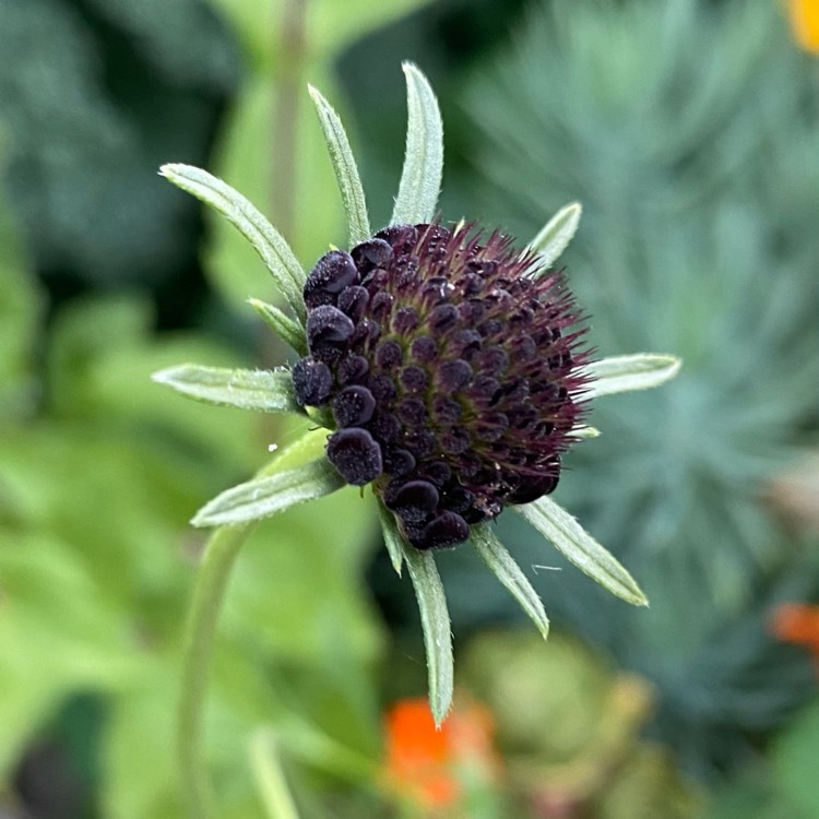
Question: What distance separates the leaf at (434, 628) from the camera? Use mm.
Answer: Approximately 103 mm.

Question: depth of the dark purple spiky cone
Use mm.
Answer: Approximately 107 mm.

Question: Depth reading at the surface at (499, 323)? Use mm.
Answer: Approximately 109 mm.

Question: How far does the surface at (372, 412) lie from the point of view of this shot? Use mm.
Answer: Approximately 106 mm.

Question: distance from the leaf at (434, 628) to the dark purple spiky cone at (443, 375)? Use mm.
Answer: Approximately 17 mm.

